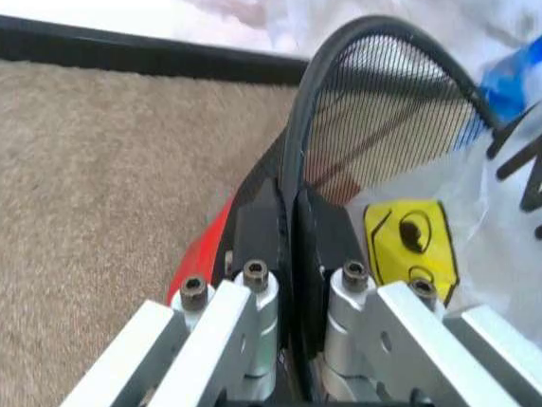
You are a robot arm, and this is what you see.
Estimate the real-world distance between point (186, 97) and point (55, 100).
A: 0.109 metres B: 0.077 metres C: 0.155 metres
C
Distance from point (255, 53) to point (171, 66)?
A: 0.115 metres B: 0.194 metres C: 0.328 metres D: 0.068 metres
A
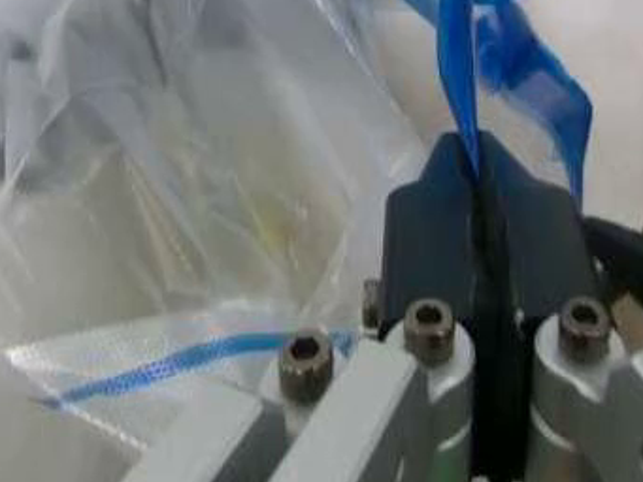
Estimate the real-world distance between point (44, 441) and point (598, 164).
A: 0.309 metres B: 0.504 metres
B
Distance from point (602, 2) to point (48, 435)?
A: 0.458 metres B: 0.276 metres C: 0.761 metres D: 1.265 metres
A
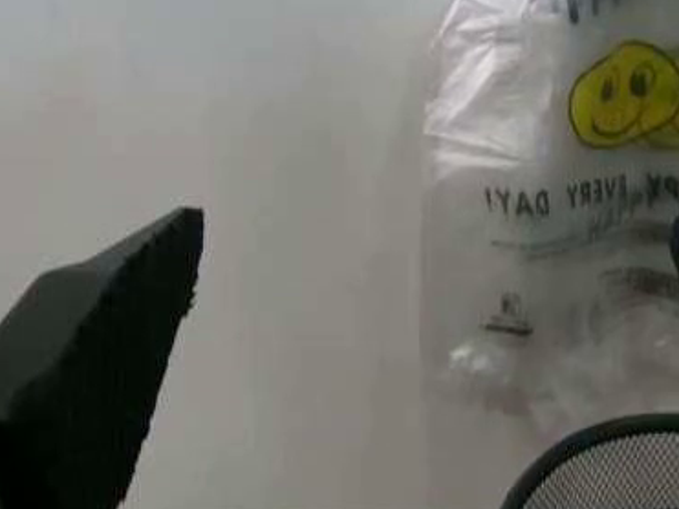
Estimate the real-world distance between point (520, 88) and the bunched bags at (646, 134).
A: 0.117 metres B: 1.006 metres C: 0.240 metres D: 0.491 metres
A
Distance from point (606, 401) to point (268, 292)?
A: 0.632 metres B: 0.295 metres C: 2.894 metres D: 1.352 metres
B
